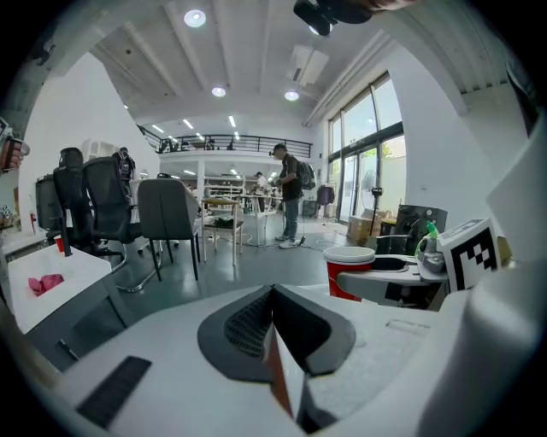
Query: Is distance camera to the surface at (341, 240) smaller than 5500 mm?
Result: Yes
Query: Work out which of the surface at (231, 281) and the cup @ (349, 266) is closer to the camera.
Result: The cup @ (349, 266)
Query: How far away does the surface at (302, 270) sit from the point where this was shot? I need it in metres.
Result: 1.323 m
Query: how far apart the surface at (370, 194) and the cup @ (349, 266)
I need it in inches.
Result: 153.3 in
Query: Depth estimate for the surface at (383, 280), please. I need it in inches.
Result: 3.9 in
